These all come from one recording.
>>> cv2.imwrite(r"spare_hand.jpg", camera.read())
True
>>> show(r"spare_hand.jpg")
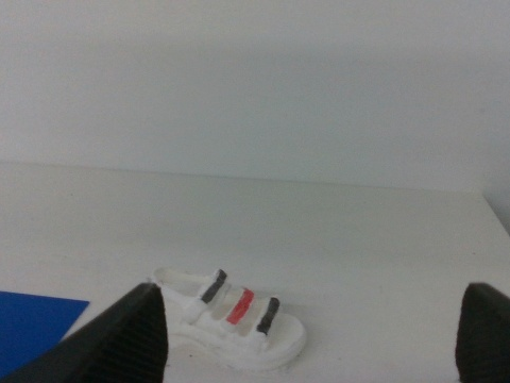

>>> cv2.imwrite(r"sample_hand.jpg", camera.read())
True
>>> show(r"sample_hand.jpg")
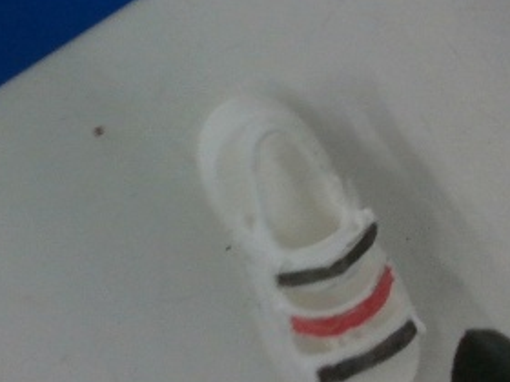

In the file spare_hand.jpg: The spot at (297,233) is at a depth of 53 centimetres.
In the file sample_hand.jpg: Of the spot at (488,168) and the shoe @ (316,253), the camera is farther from the spot at (488,168).
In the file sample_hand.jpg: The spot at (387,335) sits 30 centimetres from the camera.
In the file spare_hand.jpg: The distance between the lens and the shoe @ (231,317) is 34 centimetres.
